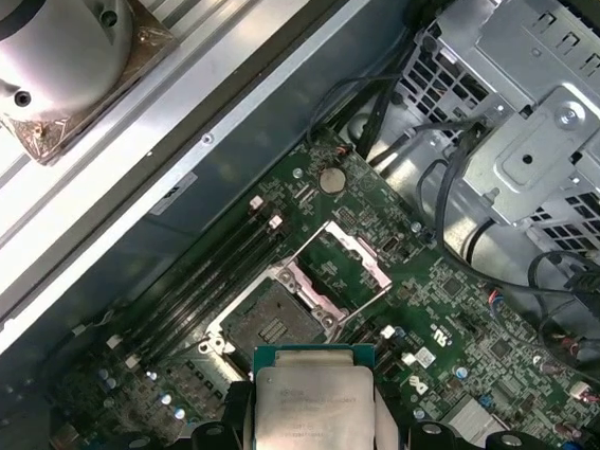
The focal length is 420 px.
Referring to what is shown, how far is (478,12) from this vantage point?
0.849 ft

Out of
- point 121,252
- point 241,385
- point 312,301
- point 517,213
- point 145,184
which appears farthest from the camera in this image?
point 312,301

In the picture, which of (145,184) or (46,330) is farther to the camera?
(46,330)

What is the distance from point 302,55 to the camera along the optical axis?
18.5cm

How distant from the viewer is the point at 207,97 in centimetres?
18.2

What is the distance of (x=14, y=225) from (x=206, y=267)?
17.5 centimetres

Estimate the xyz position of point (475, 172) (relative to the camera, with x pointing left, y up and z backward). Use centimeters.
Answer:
(-10.3, 3.1, -24.8)

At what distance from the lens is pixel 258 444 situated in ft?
0.485

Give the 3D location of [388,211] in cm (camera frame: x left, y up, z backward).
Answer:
(-6.9, 1.1, -32.8)

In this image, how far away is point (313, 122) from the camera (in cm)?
31.2

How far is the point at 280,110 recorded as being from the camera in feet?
0.744

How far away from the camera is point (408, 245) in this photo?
0.325 meters

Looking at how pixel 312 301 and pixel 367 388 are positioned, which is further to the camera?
pixel 312 301

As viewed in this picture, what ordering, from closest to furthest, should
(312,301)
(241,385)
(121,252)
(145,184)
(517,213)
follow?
1. (241,385)
2. (145,184)
3. (121,252)
4. (517,213)
5. (312,301)

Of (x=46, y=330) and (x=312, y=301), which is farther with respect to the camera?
(x=312, y=301)

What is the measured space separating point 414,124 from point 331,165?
0.082 m

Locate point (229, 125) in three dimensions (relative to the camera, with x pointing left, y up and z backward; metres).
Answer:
(0.031, 0.043, -0.182)

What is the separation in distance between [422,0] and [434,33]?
0.022 m

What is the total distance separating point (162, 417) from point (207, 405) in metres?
0.037

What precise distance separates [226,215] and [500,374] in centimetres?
24.0

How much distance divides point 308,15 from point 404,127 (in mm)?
186

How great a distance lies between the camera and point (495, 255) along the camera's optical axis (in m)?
0.338

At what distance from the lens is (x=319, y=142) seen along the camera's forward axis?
33.3cm
